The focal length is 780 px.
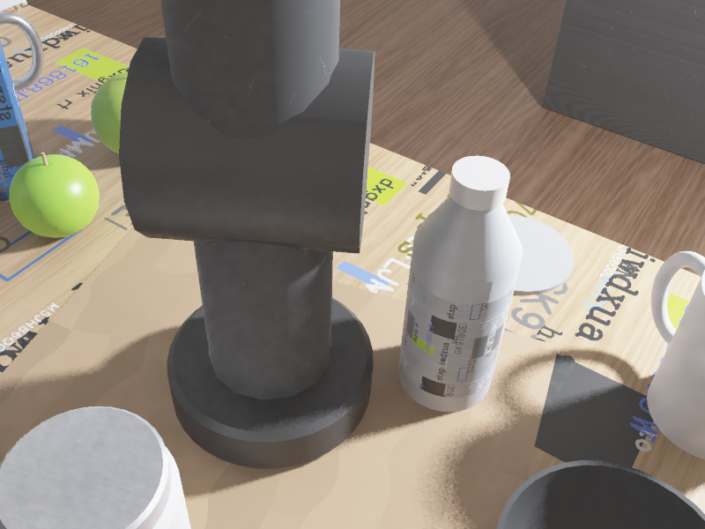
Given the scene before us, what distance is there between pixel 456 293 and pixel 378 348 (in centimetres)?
12.2

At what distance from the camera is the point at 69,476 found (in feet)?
1.102

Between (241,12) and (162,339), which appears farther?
(162,339)

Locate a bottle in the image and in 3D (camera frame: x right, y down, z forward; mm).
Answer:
(460,290), at (58, 14, 423)

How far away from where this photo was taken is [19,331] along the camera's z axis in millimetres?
534

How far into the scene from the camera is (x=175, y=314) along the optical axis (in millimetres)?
549

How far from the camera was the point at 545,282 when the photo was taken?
58.1 centimetres

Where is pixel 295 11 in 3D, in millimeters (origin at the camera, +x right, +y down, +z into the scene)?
(-22, -96, 298)

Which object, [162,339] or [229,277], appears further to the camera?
[162,339]

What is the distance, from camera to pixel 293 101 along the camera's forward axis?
0.325m

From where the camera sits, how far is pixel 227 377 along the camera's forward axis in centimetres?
45.5

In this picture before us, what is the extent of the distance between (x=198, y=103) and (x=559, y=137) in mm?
1612

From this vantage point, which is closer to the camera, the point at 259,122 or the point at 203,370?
the point at 259,122

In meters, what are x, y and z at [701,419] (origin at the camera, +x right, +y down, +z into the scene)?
(0.205, 0.091, 0.460)

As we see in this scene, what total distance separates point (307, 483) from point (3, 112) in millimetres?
359

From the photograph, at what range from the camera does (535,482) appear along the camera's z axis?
0.413 metres

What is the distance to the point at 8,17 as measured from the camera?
0.671 m

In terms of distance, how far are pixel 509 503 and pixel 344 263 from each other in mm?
245
